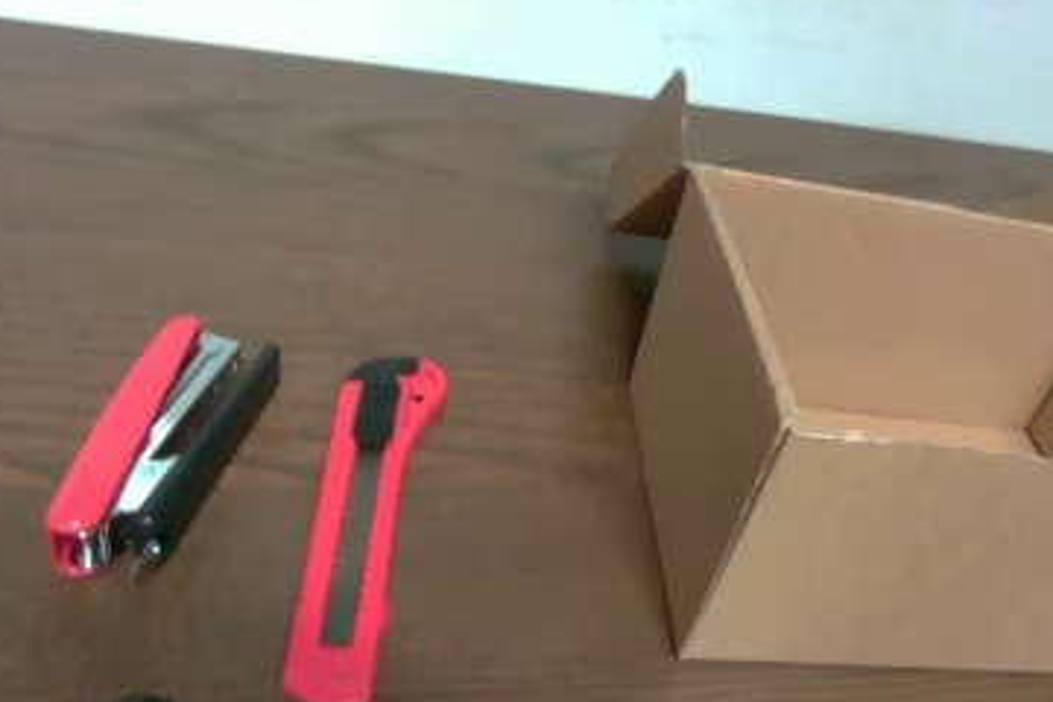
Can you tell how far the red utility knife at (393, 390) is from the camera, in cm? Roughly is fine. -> 34
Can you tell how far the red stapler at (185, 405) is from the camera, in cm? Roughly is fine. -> 30
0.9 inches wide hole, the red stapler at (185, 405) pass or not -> no
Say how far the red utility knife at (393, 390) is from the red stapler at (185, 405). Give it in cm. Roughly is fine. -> 7
